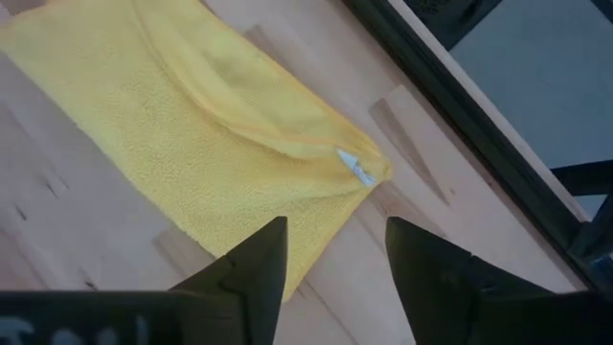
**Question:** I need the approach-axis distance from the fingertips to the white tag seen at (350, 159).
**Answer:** The approach-axis offset between the TCP and the white tag seen at (350, 159) is 5.8 inches.

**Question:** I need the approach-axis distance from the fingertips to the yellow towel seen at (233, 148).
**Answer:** The approach-axis offset between the TCP and the yellow towel seen at (233, 148) is 5.7 inches.

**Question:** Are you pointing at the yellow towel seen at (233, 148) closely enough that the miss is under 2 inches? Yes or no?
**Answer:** No.

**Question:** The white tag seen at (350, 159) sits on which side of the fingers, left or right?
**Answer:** Relative to the end effector, the white tag seen at (350, 159) falls on the right.

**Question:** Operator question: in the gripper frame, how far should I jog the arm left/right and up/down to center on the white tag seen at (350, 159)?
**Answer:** To center the white tag seen at (350, 159) on the tool axis, the gripper moves 0.9 inches to the right and 0.9 inches down.

